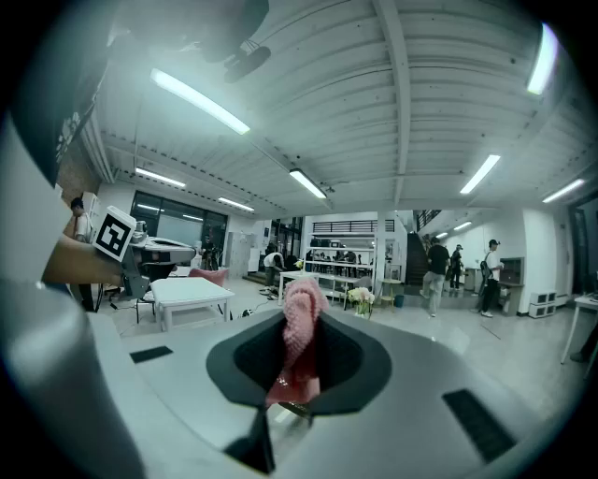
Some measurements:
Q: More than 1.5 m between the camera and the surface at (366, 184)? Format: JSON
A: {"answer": true}
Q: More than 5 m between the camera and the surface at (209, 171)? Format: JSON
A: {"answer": false}
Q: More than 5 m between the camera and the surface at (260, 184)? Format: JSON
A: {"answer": false}
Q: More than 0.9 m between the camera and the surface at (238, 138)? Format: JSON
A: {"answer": true}
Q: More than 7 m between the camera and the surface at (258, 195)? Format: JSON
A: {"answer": false}
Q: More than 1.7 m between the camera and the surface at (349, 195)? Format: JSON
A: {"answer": true}
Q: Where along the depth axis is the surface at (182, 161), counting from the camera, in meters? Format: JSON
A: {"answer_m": 2.21}
